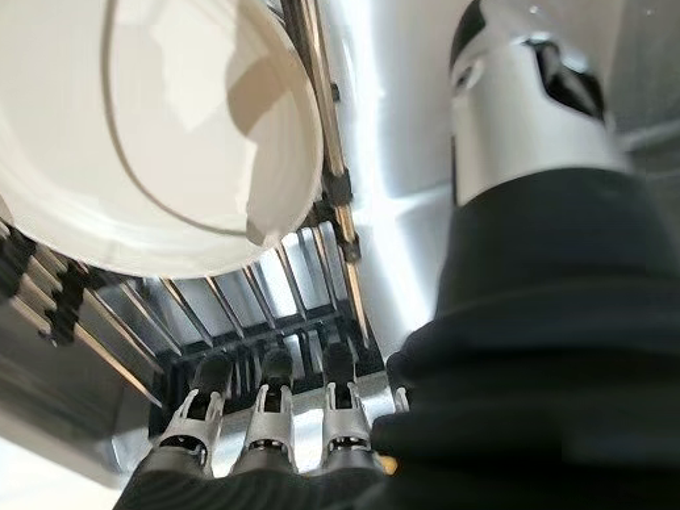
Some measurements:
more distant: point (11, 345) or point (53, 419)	Point (53, 419)
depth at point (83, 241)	22.7 centimeters
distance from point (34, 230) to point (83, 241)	2.5 centimeters
